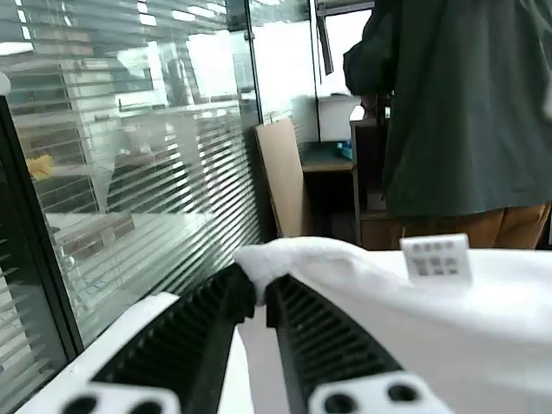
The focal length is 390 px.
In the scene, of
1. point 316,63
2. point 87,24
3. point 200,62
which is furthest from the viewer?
point 316,63

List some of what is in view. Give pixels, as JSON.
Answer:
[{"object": "small white label", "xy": [437, 259]}, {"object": "white shirt", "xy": [450, 337]}]

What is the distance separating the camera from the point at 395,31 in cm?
94.2

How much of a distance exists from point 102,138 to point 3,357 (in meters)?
0.479

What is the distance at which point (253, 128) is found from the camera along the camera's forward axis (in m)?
1.721

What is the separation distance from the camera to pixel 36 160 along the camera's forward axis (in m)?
0.737

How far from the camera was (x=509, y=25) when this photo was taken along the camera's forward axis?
2.789 ft

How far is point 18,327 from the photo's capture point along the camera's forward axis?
0.680 meters

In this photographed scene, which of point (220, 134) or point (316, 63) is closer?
point (220, 134)

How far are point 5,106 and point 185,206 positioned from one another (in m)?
0.610

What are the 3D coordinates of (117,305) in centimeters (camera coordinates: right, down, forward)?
(-37.2, 23.0, 92.4)

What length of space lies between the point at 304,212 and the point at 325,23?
125.0 cm

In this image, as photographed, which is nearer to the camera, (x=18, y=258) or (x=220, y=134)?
(x=18, y=258)

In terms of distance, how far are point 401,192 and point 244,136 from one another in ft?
2.638

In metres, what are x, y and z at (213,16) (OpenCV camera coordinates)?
(-0.221, -0.680, 1.404)

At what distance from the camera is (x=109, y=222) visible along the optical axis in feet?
2.983

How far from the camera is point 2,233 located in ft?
2.171

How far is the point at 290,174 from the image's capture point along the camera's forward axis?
6.882 ft
